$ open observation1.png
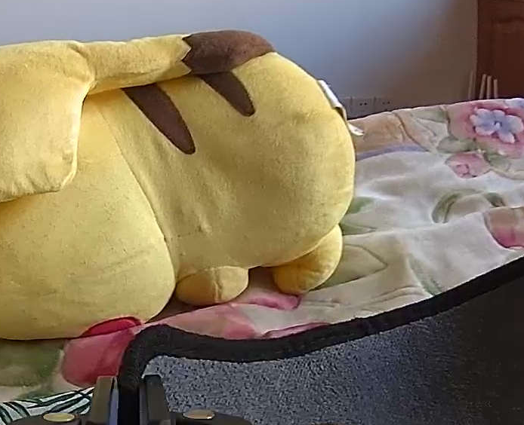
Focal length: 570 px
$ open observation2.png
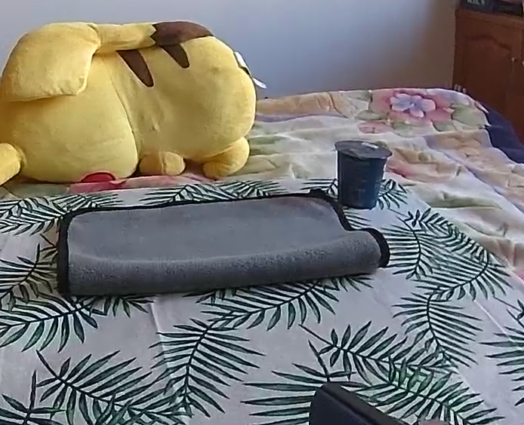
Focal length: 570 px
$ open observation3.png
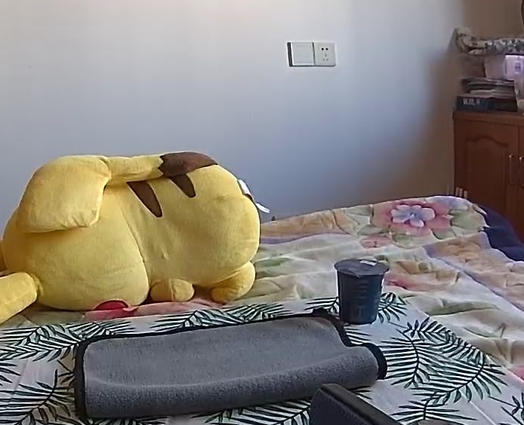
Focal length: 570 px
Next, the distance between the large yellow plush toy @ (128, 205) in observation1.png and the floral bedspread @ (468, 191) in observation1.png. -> 461 mm
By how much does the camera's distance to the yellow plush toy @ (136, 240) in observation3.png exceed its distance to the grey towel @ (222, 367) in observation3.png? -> 252 mm
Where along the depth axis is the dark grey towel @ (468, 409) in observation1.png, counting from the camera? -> 215 mm
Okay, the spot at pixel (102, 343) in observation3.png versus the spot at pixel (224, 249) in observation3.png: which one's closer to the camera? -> the spot at pixel (102, 343) in observation3.png
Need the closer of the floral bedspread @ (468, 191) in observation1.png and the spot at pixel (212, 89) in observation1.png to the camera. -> the spot at pixel (212, 89) in observation1.png
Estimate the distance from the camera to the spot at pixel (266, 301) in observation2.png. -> 460 mm
